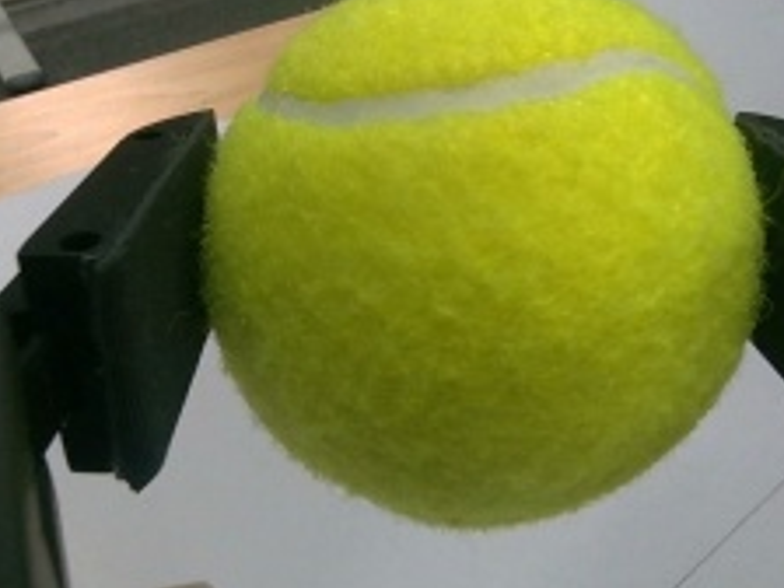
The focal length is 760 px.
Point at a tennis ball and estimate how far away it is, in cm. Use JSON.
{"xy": [481, 253], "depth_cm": 7.5}
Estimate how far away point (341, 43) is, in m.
0.086
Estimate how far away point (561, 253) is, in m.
0.075
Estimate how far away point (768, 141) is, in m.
0.099
